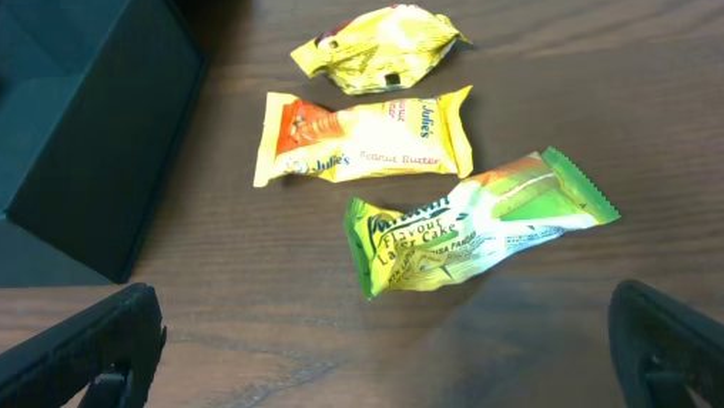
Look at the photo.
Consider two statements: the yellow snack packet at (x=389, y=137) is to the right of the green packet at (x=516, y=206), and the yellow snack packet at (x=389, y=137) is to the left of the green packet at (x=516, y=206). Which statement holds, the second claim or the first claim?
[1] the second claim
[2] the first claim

1

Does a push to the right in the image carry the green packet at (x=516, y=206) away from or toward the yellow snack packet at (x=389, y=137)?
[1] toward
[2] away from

2

